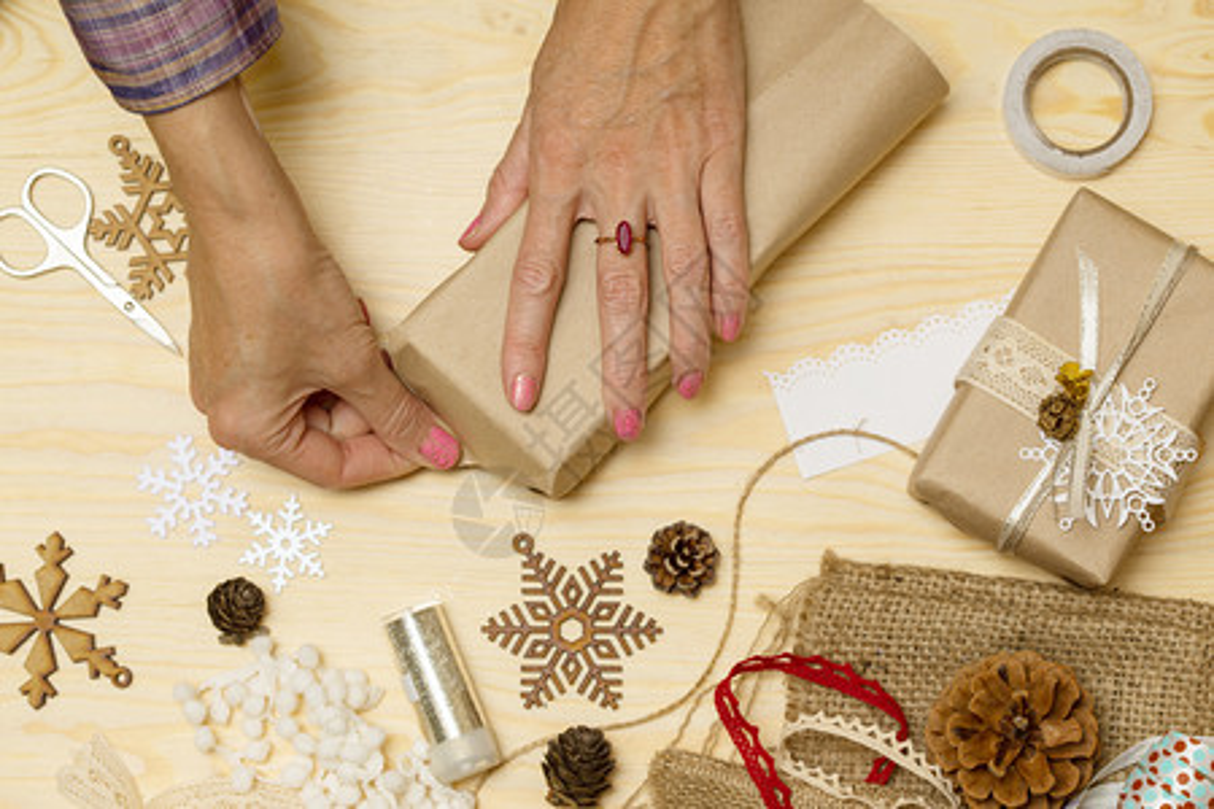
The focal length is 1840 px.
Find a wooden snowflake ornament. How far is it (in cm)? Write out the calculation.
Position in the image: (570, 629)
Edge pixels: (519, 535), (616, 707)
Apparent size = sqrt((616 - 519)^2 + (707 - 535)^2) = 197 px
True size ≈ 7.2 cm
Depth = focal length * true size / apparent size = 1840 * 7.2 / 197 = 67.2 cm
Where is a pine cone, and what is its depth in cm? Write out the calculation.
Position in the image: (681, 559)
Edge pixels: (646, 570), (716, 548)
Apparent size = sqrt((716 - 646)^2 + (570 - 548)^2) = 73 px
True size ≈ 2.6 cm
Depth = focal length * true size / apparent size = 1840 * 2.6 / 73 = 65.5 cm
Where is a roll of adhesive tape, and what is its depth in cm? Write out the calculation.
Position in the image: (1069, 52)
Edge pixels: (1018, 146), (1137, 57)
Apparent size = sqrt((1137 - 1018)^2 + (146 - 57)^2) = 149 px
True size ≈ 5.5 cm
Depth = focal length * true size / apparent size = 1840 * 5.5 / 149 = 67.9 cm
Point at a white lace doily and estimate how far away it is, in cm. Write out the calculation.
Position in the image: (878, 386)
Edge pixels: (789, 438), (1007, 300)
Apparent size = sqrt((1007 - 789)^2 + (438 - 300)^2) = 258 px
True size ≈ 9.5 cm
Depth = focal length * true size / apparent size = 1840 * 9.5 / 258 = 67.8 cm
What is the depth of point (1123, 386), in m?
0.644
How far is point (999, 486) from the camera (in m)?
0.643
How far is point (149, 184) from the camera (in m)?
0.685
